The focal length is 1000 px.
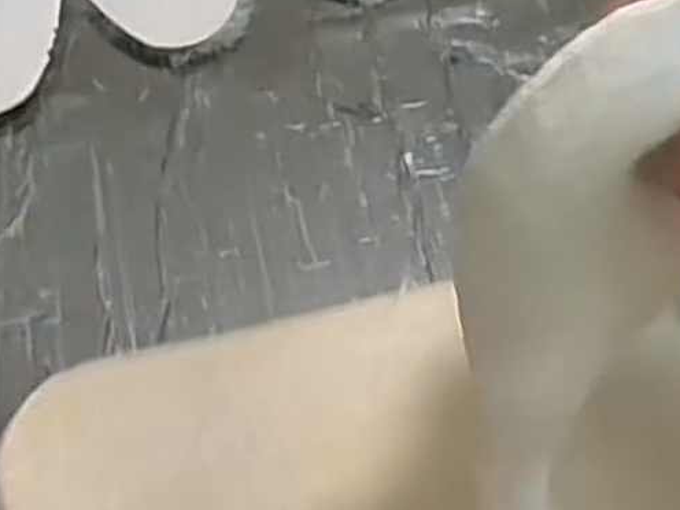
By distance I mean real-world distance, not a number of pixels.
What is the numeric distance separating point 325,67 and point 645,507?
0.279 meters

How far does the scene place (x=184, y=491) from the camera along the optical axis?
0.328 meters

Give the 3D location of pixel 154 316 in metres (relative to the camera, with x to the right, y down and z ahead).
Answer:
(-0.085, 0.027, 0.452)

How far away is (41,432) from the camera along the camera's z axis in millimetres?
346

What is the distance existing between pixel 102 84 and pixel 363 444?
26.2cm

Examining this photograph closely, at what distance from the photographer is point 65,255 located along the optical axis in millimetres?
461

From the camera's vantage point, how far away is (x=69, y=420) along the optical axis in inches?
13.67

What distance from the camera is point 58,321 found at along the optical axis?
17.68 inches

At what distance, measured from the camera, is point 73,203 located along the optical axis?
472 mm

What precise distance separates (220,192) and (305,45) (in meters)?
0.093

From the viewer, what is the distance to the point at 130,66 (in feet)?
1.634

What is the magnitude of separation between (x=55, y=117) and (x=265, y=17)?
12.0 cm

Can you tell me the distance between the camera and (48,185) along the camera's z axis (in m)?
0.475

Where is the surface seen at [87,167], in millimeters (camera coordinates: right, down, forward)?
(-124, -43, 480)

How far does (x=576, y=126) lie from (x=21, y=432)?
255 millimetres

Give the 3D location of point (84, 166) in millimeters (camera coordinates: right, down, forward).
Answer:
(-125, -43, 480)

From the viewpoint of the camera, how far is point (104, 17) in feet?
1.635
